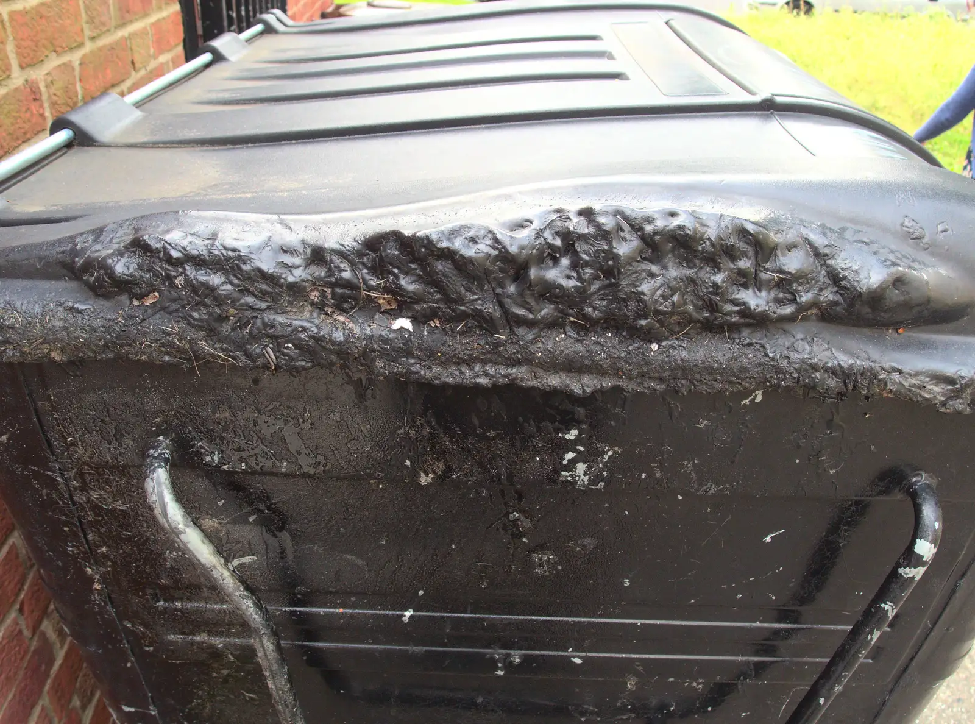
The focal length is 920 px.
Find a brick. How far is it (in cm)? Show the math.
Pixel: (105, 67)
Opposite edges: (81, 91), (128, 44)
Span in the image = √((128 − 81)² + (91 − 44)²) = 66 px
Actual span ≈ 10.0 cm
Depth = focal length × actual span ÷ span in the image = 920 × 10.0 ÷ 66 = 139.4 cm
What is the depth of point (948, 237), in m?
0.776
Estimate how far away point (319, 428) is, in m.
0.817
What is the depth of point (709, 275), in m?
0.748
